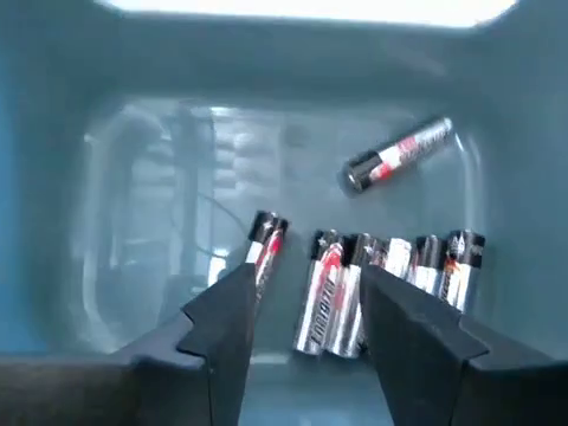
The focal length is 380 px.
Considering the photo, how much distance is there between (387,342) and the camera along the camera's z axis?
0.086 metres

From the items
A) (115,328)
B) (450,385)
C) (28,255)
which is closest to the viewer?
(450,385)

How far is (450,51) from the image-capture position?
5.62 inches

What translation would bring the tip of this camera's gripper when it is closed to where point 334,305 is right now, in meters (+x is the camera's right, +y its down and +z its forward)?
(0.012, 0.017, 0.044)

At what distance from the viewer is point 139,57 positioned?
0.480 ft

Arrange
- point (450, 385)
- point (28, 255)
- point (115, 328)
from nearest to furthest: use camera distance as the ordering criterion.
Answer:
1. point (450, 385)
2. point (28, 255)
3. point (115, 328)

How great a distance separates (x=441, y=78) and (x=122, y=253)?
151 mm

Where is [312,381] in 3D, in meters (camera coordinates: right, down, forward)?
(0.012, 0.070, 0.158)

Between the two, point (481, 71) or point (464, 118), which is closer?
point (481, 71)

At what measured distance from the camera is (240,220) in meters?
0.167

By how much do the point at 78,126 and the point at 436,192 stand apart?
15.5 cm

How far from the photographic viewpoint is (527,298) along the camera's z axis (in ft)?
0.479

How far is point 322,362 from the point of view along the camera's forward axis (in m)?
0.158

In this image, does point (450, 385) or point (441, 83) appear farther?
point (441, 83)

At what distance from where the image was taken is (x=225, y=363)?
0.068 metres

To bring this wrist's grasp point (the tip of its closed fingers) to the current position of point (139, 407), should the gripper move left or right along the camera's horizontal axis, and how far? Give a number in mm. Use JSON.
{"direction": "left", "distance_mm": 22}

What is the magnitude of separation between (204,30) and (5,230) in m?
0.095

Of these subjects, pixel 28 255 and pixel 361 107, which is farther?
pixel 361 107

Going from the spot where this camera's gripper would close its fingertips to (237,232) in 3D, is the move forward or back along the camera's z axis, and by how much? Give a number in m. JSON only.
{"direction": "forward", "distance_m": 0.057}

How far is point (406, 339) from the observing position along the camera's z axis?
0.252ft

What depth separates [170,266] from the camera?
0.162m

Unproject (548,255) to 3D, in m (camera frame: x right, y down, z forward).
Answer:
(0.096, 0.015, 0.139)

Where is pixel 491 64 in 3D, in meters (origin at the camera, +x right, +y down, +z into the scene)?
(0.077, -0.055, 0.143)

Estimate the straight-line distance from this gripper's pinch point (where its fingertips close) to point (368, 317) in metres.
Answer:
0.019

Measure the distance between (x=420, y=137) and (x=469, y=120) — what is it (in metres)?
0.024

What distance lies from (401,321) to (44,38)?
13.7cm

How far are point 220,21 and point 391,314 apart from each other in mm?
109
